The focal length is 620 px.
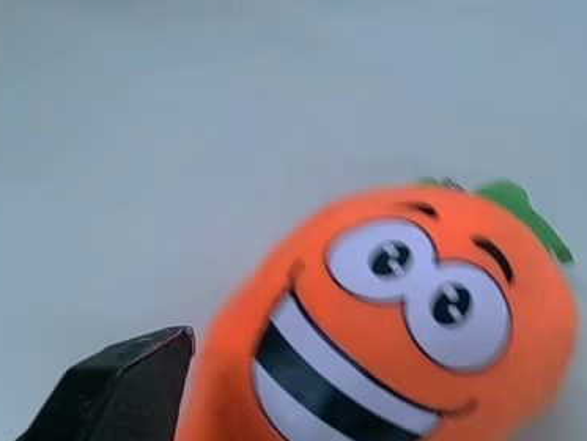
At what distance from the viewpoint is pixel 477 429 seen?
11.7cm

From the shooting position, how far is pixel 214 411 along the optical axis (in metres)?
0.117

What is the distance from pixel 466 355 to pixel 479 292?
0.044 ft

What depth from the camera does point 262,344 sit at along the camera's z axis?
118 millimetres

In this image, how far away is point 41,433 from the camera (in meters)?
0.067

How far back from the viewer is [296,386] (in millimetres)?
112

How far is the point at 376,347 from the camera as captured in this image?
113mm

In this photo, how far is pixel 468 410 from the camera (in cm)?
11.5

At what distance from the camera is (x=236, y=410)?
114mm

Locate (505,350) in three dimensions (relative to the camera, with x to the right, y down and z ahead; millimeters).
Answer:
(42, 26, 119)

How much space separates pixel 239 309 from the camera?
12.9 cm

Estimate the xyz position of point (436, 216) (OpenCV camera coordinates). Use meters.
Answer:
(0.031, -0.001, 0.132)

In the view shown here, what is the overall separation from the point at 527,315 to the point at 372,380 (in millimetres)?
38

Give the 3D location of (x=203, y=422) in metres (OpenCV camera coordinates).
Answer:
(-0.017, 0.039, 0.118)
